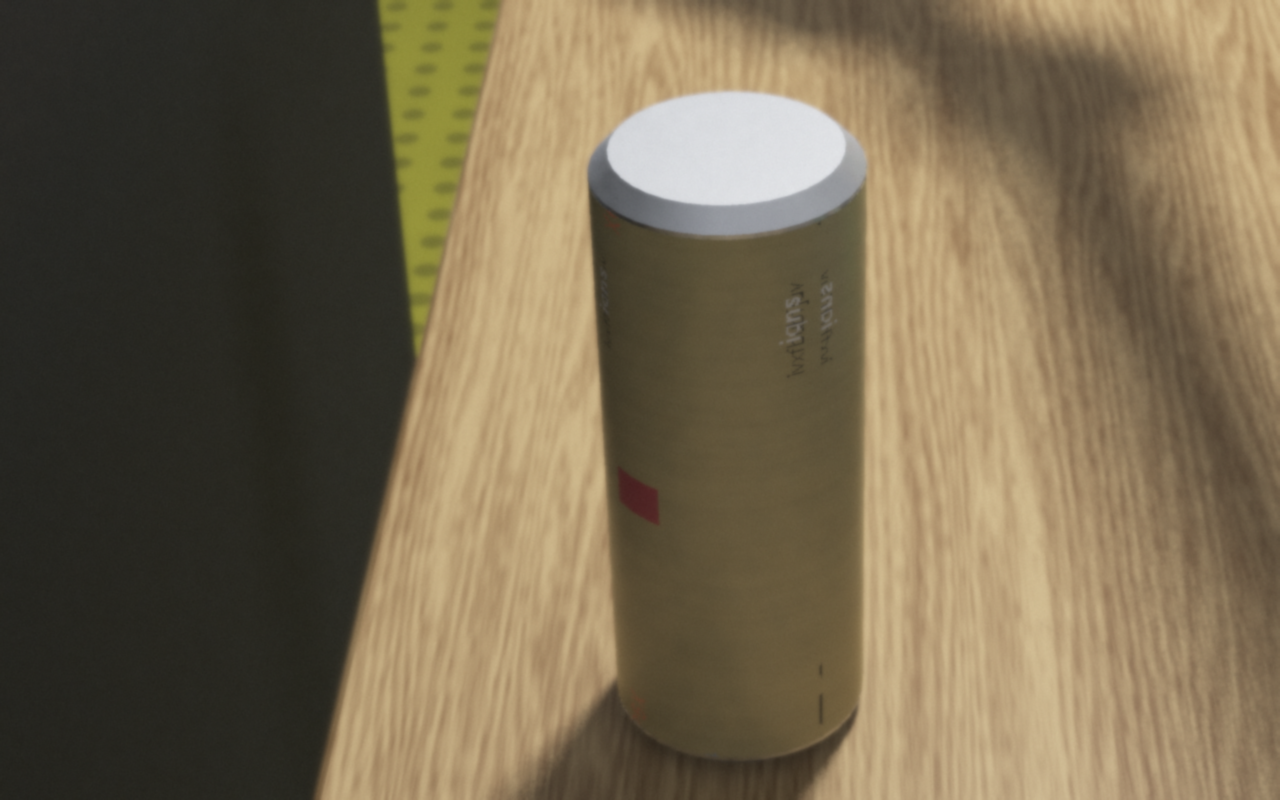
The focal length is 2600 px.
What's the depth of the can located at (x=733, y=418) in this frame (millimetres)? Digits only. 492
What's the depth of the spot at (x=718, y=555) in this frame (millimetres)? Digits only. 511
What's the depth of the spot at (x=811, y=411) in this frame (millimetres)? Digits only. 497
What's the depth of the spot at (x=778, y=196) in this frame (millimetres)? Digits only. 473
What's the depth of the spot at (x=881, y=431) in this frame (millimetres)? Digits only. 645
